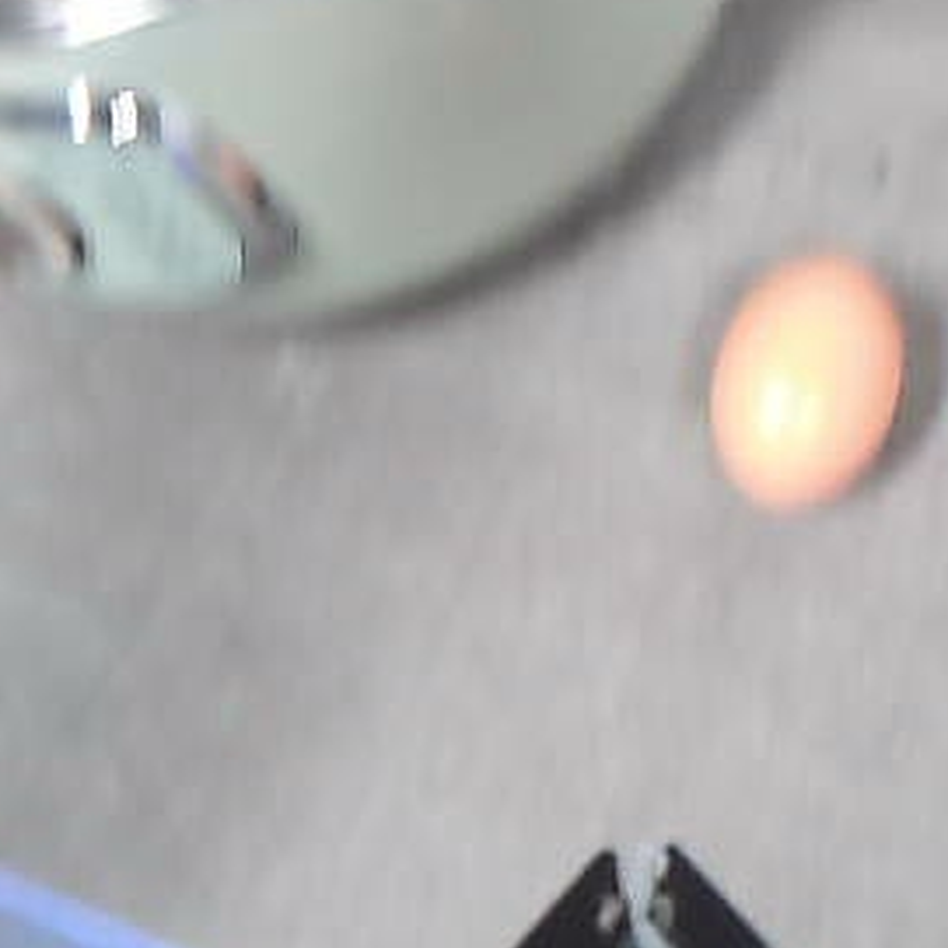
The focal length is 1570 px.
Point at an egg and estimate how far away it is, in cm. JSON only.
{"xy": [806, 383], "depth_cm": 34.9}
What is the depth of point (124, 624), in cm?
41.7
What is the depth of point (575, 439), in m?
0.401
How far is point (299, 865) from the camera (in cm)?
38.3
